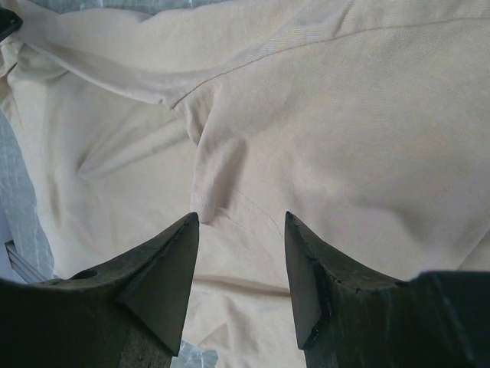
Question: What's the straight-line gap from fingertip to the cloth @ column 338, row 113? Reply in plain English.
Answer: Measured from the fingertips, the cloth @ column 338, row 113 is 3.3 in away.

